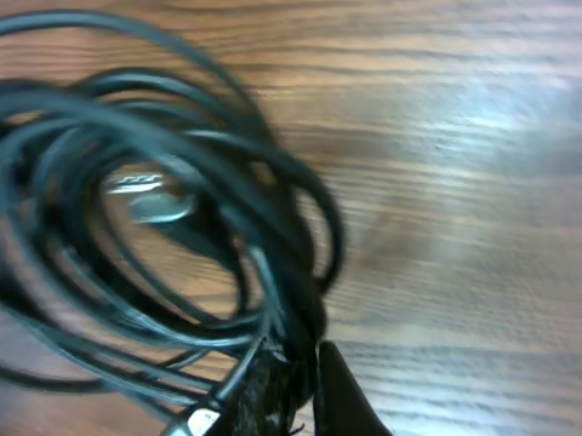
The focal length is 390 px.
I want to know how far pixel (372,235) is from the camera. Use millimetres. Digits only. 190
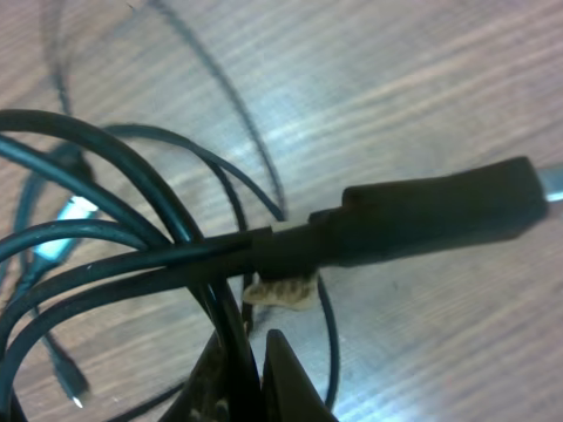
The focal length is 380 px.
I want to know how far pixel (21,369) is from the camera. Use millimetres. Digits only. 249
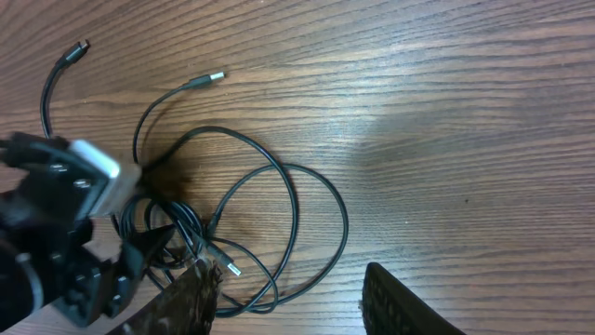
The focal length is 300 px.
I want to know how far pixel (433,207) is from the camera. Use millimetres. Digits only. 242
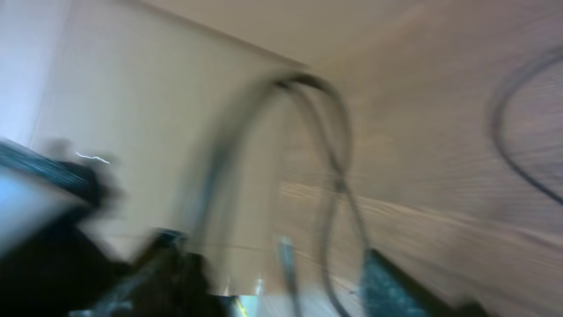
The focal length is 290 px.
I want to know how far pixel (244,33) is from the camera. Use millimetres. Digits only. 792
